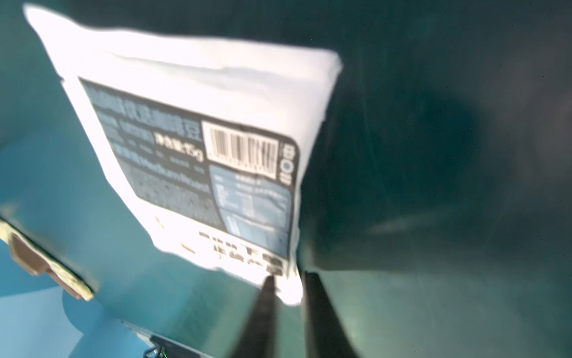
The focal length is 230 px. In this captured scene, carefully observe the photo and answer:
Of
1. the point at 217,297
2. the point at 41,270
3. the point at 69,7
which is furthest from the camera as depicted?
the point at 41,270

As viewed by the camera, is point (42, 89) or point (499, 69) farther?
point (42, 89)

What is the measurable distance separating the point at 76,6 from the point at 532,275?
0.499ft

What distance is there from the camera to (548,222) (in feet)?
0.18

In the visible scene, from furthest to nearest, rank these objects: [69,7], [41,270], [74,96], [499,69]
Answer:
[41,270] > [74,96] > [69,7] > [499,69]

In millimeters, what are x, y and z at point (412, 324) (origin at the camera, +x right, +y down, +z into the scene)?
(55, 59, 102)

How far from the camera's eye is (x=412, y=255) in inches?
3.11

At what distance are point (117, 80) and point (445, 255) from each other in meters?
0.12

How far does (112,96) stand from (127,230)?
12.7 centimetres

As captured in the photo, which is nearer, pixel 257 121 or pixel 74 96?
pixel 257 121

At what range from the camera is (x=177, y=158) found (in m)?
0.08

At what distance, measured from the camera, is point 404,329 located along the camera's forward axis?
4.21 inches

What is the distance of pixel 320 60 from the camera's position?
50mm

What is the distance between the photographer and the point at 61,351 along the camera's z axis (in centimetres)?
58.9

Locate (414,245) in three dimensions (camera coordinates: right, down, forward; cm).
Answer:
(4.2, 2.0, 7.6)

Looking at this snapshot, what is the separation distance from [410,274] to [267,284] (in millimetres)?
52

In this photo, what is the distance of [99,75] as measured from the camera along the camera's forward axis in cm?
7.1

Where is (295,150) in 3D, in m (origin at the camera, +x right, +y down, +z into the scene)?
(0.003, -0.008, 0.065)

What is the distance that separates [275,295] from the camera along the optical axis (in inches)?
3.08

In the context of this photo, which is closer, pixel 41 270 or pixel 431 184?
pixel 431 184

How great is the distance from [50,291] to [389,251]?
0.84m

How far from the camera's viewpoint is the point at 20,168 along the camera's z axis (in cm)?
18.8

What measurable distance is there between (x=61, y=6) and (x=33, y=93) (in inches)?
2.53
